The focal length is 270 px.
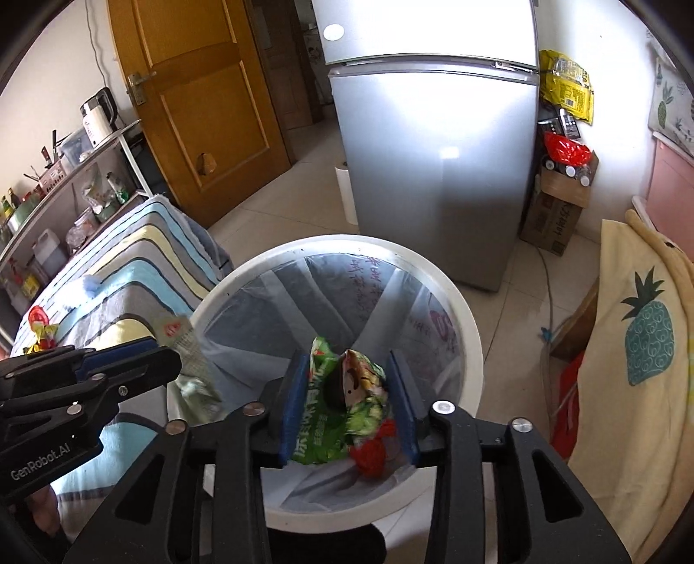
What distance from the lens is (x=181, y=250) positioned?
0.40 meters

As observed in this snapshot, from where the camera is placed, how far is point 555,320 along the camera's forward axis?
23.76 inches

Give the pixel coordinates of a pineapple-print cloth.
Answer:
[642,339]

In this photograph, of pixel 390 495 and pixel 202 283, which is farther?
pixel 202 283

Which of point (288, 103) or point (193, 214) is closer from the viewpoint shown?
point (193, 214)

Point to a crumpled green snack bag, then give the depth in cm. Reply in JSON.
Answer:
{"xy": [334, 417], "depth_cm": 10.5}

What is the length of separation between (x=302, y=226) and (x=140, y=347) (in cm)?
104.2

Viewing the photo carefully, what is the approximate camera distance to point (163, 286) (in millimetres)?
265

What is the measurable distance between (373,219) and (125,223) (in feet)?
2.14

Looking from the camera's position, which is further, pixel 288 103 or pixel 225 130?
pixel 288 103

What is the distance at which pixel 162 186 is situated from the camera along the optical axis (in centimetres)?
101.4

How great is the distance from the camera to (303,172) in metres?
1.51

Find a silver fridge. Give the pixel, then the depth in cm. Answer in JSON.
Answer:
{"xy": [434, 165], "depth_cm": 52.3}

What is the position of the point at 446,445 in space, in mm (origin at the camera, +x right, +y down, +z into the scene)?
(28, 42, 61)

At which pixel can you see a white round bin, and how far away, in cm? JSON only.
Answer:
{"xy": [475, 347], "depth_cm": 15.1}

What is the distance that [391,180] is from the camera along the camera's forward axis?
628 mm

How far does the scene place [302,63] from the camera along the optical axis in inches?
78.85

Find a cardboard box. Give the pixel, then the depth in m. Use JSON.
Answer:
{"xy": [553, 217], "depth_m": 0.672}

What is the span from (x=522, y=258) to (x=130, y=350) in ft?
3.27

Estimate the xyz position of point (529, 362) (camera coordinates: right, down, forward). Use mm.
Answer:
(474, 182, 554)

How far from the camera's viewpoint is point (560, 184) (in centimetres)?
55.7

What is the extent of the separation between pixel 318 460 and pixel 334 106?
3250 mm
